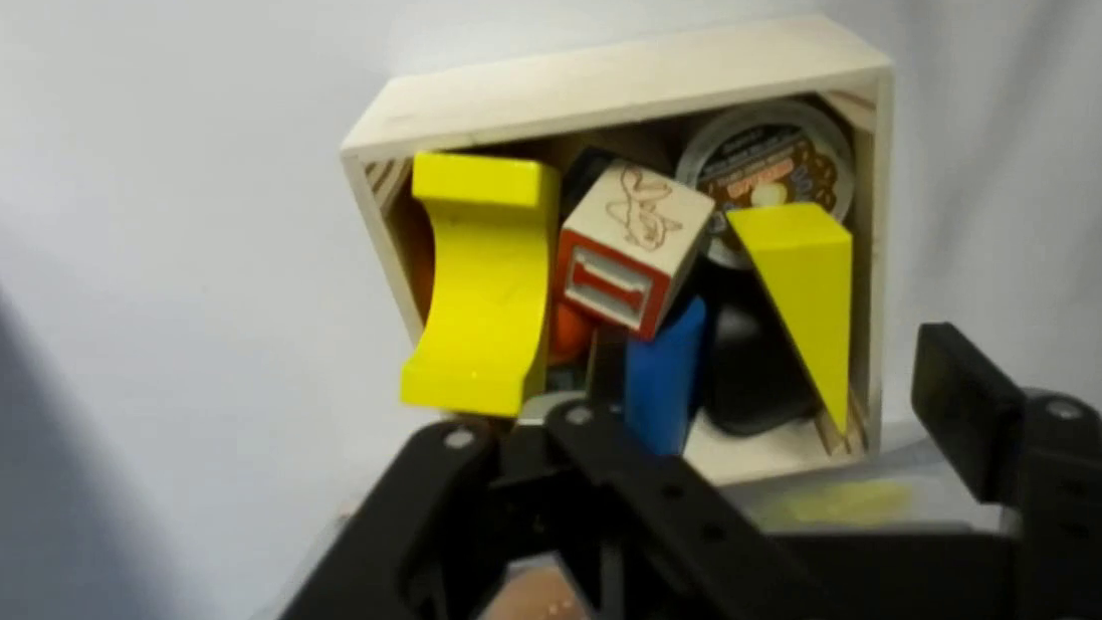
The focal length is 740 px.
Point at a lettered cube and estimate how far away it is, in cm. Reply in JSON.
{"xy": [629, 245], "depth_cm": 17.6}
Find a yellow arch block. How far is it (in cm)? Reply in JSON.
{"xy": [484, 278], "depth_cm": 18.4}
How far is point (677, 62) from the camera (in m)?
0.191
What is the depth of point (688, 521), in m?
0.089
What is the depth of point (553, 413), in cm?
12.1
